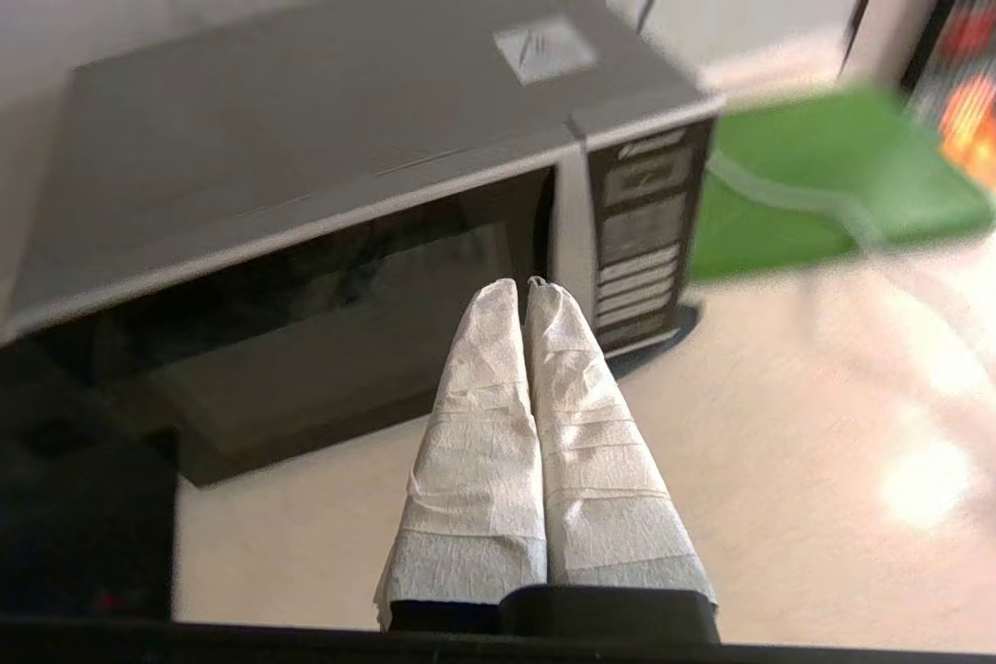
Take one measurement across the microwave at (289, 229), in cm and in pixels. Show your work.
Real size ≈ 47.0 cm
Endpoints: (9, 318), (714, 96)
Apparent size = √((714 − 9)² + (318 − 96)²) = 739 px
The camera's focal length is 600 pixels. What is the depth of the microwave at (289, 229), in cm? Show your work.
Depth = focal length × real size ÷ apparent size = 600 × 47.0 ÷ 739 = 38.2 cm
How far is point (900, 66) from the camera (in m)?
0.909
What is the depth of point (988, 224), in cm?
61.7
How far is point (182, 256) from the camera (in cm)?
37.2
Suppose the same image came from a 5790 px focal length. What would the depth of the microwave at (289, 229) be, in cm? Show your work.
Depth = focal length × real size ÷ apparent size = 5790 × 47.0 ÷ 739 = 368.2 cm
